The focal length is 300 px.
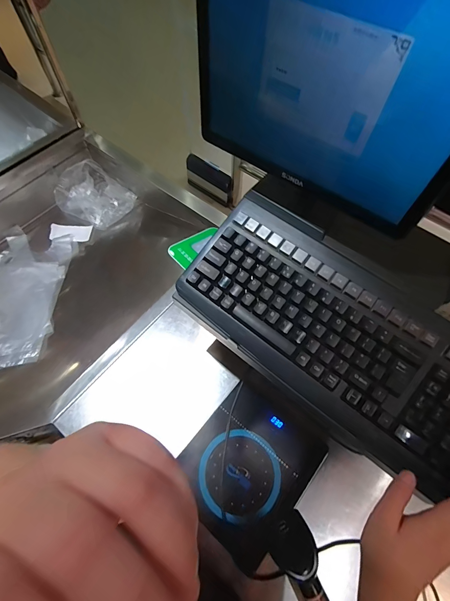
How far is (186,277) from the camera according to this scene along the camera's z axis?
0.404 metres

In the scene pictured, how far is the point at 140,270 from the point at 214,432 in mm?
632

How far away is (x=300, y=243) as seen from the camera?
38.4 centimetres

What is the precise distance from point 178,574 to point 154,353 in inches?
21.67

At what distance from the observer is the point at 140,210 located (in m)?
0.926

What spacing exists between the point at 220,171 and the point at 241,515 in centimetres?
162.9

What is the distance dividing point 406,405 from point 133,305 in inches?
34.92

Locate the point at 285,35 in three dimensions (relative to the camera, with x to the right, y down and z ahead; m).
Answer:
(0.051, -0.221, 0.252)

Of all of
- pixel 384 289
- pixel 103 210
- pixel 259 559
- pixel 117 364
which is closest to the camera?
pixel 384 289

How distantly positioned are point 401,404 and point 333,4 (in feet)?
1.225

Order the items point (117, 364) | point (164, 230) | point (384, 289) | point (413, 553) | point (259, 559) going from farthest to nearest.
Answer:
point (164, 230)
point (117, 364)
point (259, 559)
point (384, 289)
point (413, 553)

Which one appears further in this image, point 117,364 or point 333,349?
point 117,364

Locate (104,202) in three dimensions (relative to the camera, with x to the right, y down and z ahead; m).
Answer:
(-0.358, -0.288, 0.893)

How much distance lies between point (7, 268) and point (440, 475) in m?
0.999

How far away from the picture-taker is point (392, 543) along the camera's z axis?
27.6 cm

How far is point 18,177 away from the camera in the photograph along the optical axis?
82.3 centimetres

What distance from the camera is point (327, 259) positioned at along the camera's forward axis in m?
0.376

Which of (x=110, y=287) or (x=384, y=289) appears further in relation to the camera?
(x=110, y=287)

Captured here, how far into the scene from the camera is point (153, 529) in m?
0.091

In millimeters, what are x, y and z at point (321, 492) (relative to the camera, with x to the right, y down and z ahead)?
(162, 323, 509)

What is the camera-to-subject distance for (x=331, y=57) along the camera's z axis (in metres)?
0.244

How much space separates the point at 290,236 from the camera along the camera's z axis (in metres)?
0.387

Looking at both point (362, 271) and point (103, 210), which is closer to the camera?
point (362, 271)
